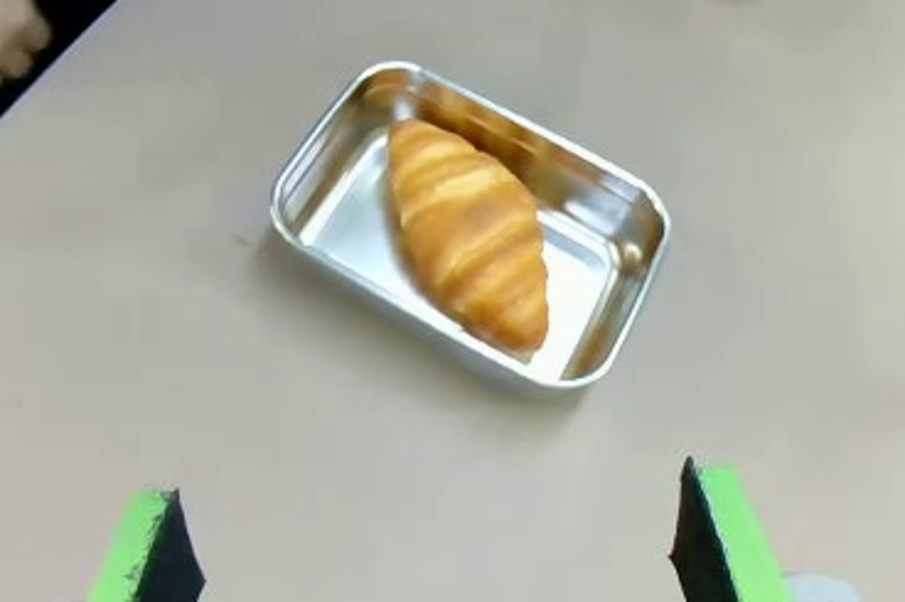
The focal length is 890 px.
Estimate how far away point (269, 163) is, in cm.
50.1
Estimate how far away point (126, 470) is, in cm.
41.4
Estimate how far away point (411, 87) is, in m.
0.483
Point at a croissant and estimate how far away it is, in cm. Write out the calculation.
Location: (468, 227)
Edges: (399, 243), (539, 230)
Span in the image = √((539 - 399)² + (243 - 230)²) = 141 px
Actual span ≈ 7.2 cm
Distance = focal length · actual span / span in the image = 890 · 7.2 / 141 = 45.4 cm
